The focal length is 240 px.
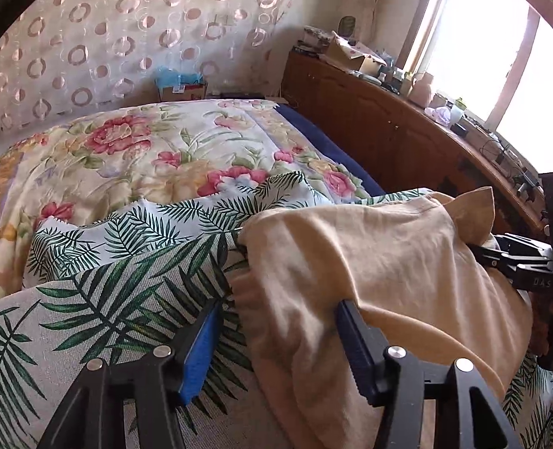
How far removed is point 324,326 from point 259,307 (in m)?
0.033

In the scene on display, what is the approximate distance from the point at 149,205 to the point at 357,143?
123.7cm

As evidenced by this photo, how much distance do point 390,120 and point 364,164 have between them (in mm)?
316

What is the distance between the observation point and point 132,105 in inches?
50.52

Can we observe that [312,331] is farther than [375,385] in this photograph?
Yes

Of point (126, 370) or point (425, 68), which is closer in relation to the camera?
point (126, 370)

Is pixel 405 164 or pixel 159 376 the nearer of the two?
pixel 159 376

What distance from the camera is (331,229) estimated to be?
0.130 m

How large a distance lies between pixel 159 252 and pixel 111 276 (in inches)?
1.31

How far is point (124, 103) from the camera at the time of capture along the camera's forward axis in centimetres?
123.7

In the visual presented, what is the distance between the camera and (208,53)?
4.276 feet

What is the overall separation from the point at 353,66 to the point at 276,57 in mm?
654

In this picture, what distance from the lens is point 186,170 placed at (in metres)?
0.598

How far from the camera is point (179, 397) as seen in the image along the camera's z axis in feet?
0.186

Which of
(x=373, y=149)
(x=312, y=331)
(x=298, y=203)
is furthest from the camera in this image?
(x=373, y=149)

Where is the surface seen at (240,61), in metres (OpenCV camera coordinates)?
(-0.255, -1.173, 1.446)

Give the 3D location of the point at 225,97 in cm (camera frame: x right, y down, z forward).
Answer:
(-35.3, -89.6, 151.6)

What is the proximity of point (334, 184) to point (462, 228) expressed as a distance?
0.557 metres

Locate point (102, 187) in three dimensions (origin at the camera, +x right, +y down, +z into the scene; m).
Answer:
(-0.436, -0.104, 0.494)

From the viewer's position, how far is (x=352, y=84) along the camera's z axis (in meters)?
1.235

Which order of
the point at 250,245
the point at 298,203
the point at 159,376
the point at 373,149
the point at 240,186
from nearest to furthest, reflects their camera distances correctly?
the point at 159,376 → the point at 250,245 → the point at 298,203 → the point at 240,186 → the point at 373,149

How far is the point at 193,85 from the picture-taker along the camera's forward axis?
4.158 feet

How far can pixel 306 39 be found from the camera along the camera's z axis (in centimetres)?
141.9
